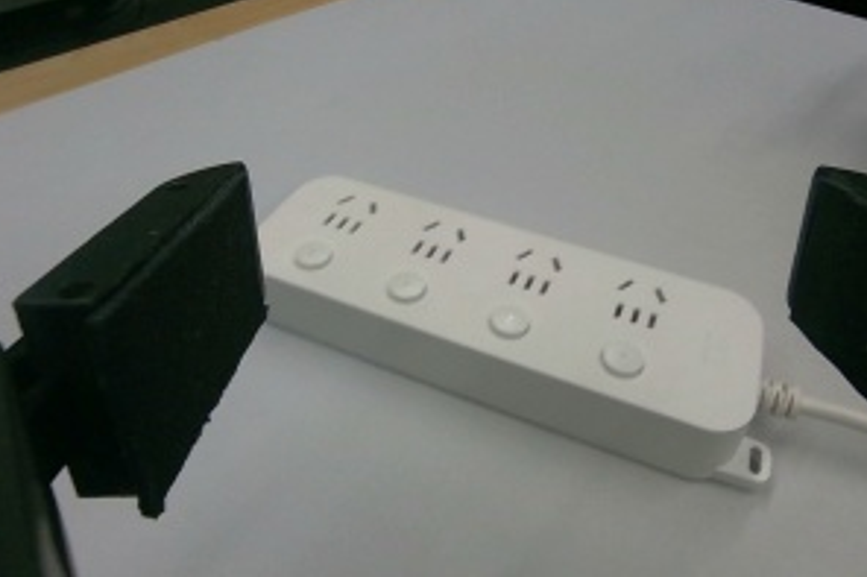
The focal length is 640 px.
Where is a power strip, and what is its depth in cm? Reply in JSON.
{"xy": [598, 347], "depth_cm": 22.8}
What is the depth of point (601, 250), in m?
0.311
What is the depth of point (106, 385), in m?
0.065
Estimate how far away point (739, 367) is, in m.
0.222
